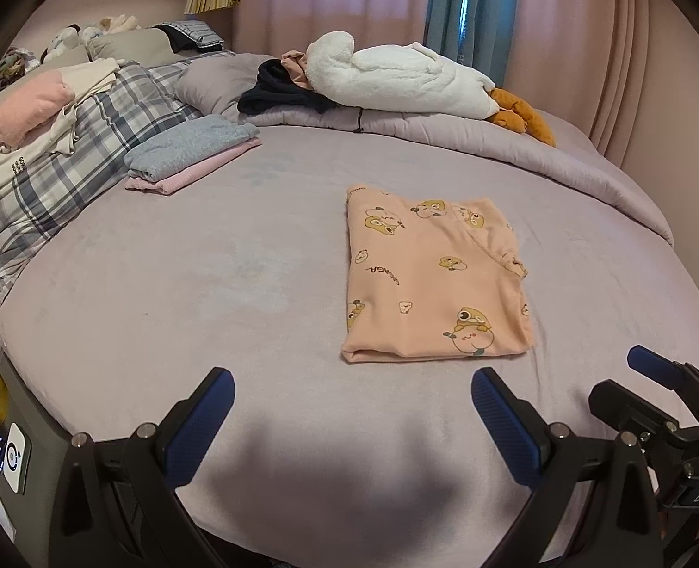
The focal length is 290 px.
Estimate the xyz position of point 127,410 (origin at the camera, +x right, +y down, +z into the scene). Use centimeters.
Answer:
(-17.8, 9.9, 15.8)

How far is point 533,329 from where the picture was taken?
23.9 cm

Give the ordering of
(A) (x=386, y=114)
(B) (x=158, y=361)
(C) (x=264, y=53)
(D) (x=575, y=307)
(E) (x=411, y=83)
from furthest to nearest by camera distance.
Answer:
(C) (x=264, y=53)
(A) (x=386, y=114)
(E) (x=411, y=83)
(D) (x=575, y=307)
(B) (x=158, y=361)

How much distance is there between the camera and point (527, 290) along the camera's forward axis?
0.278m

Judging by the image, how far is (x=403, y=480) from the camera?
14.8cm

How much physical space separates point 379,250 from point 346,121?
523 mm

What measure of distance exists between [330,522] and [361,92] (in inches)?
27.49

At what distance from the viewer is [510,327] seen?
214 millimetres

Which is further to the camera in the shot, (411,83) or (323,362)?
(411,83)

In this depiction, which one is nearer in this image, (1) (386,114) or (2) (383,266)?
(2) (383,266)

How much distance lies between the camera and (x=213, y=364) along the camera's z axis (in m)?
0.200

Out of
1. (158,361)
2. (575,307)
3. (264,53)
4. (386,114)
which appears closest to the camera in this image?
(158,361)

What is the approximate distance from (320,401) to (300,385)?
0.77 inches

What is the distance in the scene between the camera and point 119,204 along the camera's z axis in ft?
1.252

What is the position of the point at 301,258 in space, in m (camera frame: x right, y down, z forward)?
(-0.050, -0.027, 0.294)

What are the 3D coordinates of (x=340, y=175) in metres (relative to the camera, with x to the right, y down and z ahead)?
(-0.016, -0.177, 0.443)

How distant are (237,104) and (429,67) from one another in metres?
0.485

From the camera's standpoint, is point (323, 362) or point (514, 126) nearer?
point (323, 362)

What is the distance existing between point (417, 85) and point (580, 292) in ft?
1.743

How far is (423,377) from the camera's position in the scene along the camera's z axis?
20.3 cm

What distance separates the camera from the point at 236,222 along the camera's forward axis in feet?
1.110

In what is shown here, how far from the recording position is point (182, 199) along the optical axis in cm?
38.4

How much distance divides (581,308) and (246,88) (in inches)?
36.49
